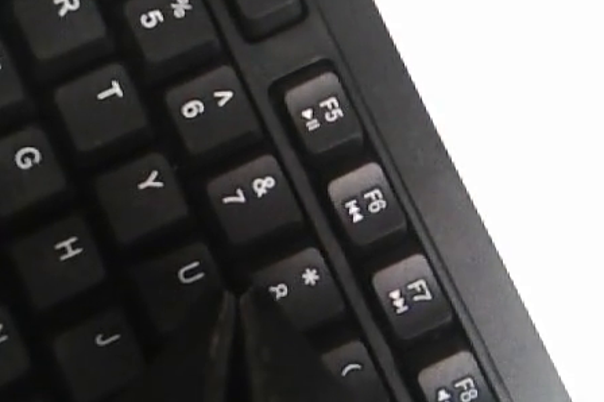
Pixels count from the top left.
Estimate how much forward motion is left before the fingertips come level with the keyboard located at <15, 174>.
17 mm
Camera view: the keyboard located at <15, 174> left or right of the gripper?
left
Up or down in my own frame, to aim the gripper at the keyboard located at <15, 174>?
up
